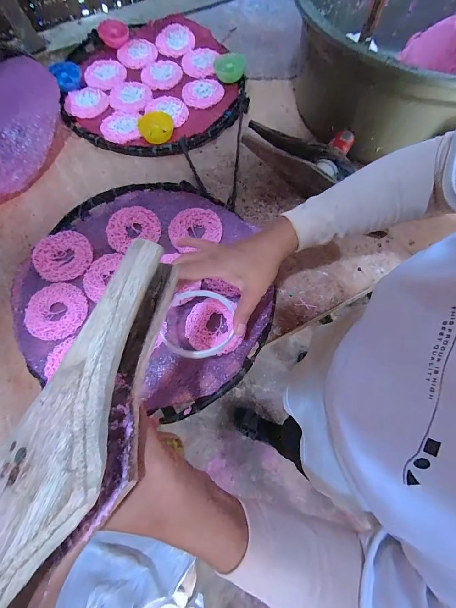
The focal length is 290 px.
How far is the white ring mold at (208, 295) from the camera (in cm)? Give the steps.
Endpoints: (161, 332), (233, 332)
Actual span ≈ 8.4 cm
Span in the image = 233 − 161 = 72 px
Depth = focal length × actual span ÷ span in the image = 290 × 8.4 ÷ 72 = 33.8 cm
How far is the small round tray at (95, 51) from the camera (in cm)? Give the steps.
Endpoints: (59, 101), (249, 99)
Actual span ≈ 36.5 cm
Span in the image = √((249 − 59)² + (101 − 99)²) = 190 px
Depth = focal length × actual span ÷ span in the image = 290 × 36.5 ÷ 190 = 55.7 cm
